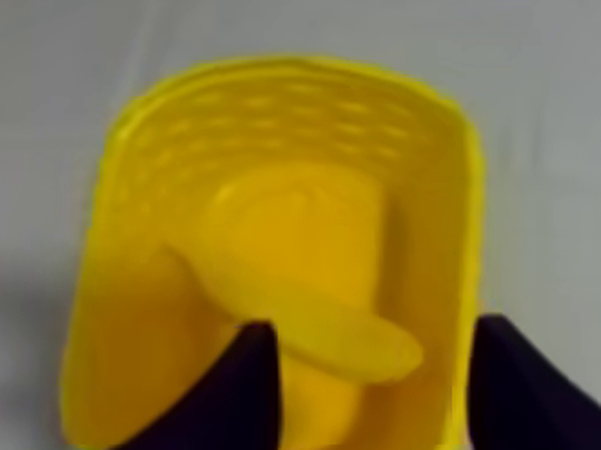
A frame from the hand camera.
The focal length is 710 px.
From where this photo was taken, how far away is the banana at pixel (x=309, y=327)? I need it in cm. Return JSON.

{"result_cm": 40.8}

Depth-wise, which is further back, pixel (x=445, y=423) or pixel (x=249, y=124)? Return JSON.

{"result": "pixel (x=249, y=124)"}

Depth reading at the basket at pixel (x=300, y=69)? I need it in cm. Return JSON.

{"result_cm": 36.0}

Pixel (x=44, y=31) and pixel (x=462, y=287): which is further from the camera? Return JSON.

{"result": "pixel (x=44, y=31)"}

